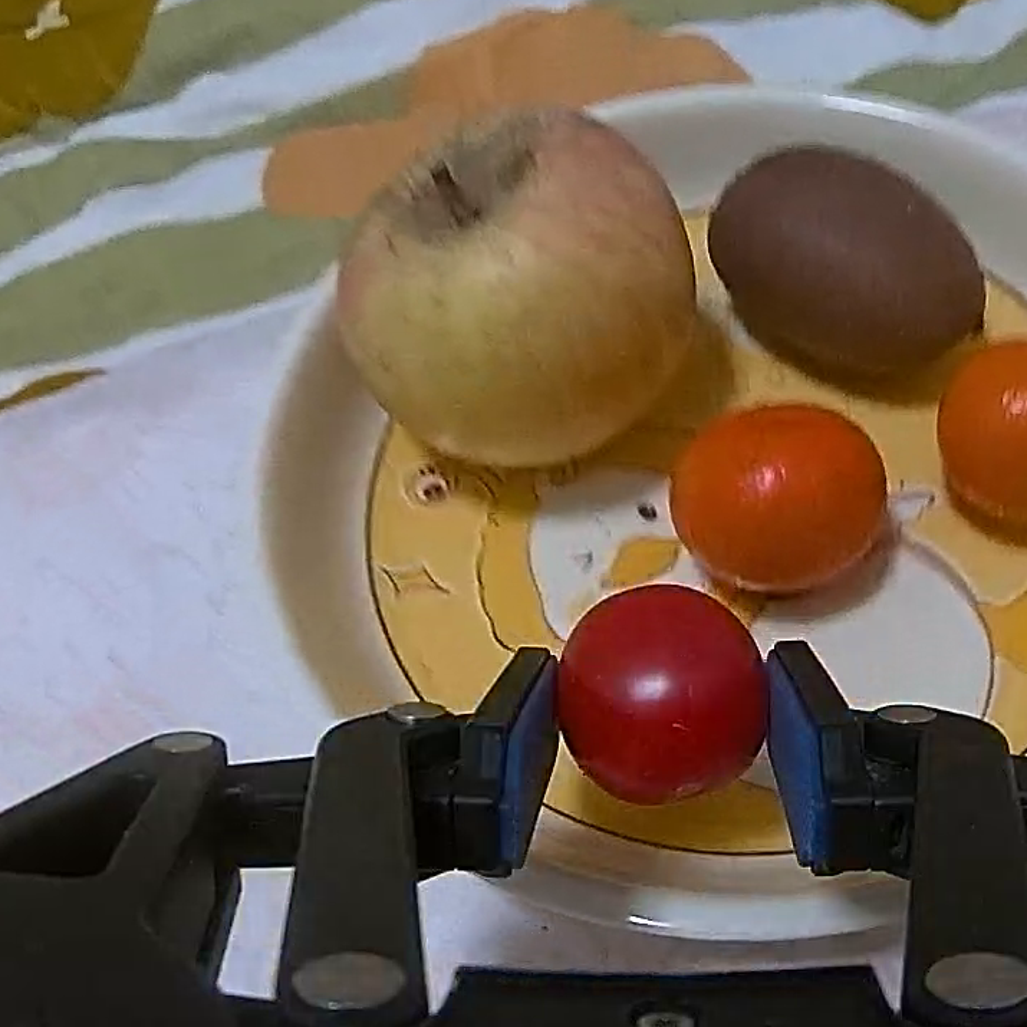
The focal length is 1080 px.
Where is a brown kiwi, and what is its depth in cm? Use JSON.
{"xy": [843, 263], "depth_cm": 22.1}
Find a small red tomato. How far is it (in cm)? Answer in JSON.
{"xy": [664, 714], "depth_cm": 13.8}
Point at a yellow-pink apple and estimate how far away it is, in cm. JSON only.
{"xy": [514, 287], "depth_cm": 18.9}
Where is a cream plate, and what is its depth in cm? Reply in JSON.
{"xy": [309, 438], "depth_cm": 21.8}
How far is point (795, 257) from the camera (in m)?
0.224
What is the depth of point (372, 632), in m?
0.204
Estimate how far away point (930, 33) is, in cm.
63.0
